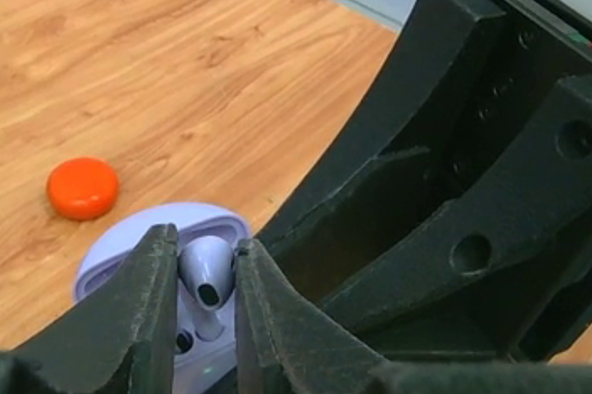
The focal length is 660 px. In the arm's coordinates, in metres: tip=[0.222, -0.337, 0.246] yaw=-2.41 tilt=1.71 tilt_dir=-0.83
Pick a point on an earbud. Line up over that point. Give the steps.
Earbud: at (204, 263)
Where the gripper would land: (206, 249)
Error right in the picture ~ -0.001 m
Error up in the picture ~ -0.010 m
Picture right, in the arm's axes = (cos(yaw), sin(yaw)) = (cos(-2.41), sin(-2.41)) = (-0.744, -0.668)
Picture up, in the arm's axes = (-sin(yaw), cos(yaw)) = (0.668, -0.744)
Move = error right * picture right + error up * picture up = -0.001 * (-0.744, -0.668) + (-0.010) * (0.668, -0.744) = (-0.006, 0.008) m
Target = tip + move = (0.222, -0.337) + (-0.006, 0.008) = (0.216, -0.329) m
Distance to move = sqrt((-0.006)**2 + 0.008**2) = 0.010 m
Already lined up (within 0.02 m)? 0.010 < 0.02, so yes
